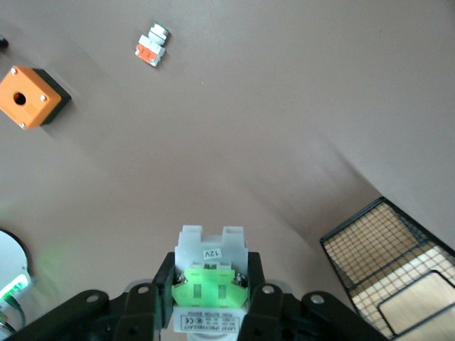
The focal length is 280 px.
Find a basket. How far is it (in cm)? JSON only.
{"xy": [369, 248], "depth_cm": 47.8}
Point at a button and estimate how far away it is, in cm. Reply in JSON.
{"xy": [210, 274], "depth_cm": 13.3}
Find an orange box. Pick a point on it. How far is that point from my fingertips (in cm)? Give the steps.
Where the fingertips would meet: pixel (212, 277), depth ≈ 16.4 cm
Orange box: pixel (29, 96), depth ≈ 44.8 cm
Forward = object depth − fingertip depth = 44.8 − 16.4 = 28.4 cm
Right of the fingertips ≈ -31.9 cm
Down from the fingertips ≈ -18.8 cm
Straight-line distance = √(forward² + right² + down²) = √(28.4² + (-31.9)² + (-18.8)²) = 46.7 cm
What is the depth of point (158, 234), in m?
0.590
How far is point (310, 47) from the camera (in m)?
0.469
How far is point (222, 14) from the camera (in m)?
0.458
